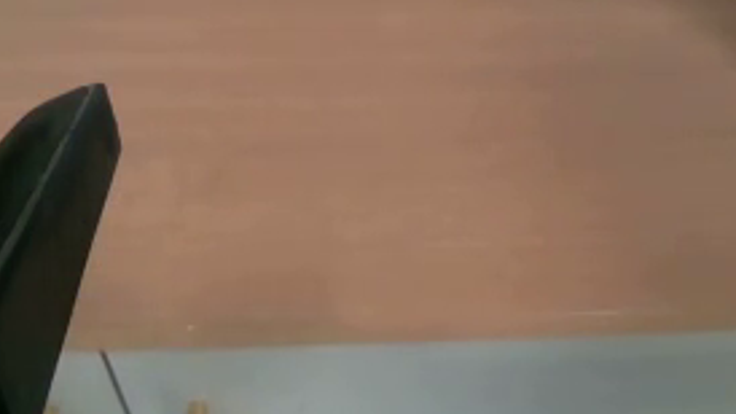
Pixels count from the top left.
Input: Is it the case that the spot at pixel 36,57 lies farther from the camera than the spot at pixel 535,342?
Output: Yes
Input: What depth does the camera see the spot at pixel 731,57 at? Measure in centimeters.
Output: ~51.2 centimetres
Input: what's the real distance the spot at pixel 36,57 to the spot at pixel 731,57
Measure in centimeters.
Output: ~41.5 centimetres
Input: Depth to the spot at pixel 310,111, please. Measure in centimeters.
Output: ~48.0 centimetres
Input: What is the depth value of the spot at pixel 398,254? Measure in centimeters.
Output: ~41.2 centimetres
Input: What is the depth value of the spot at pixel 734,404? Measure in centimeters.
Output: ~46.4 centimetres
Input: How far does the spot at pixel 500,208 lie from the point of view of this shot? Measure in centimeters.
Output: ~43.0 centimetres
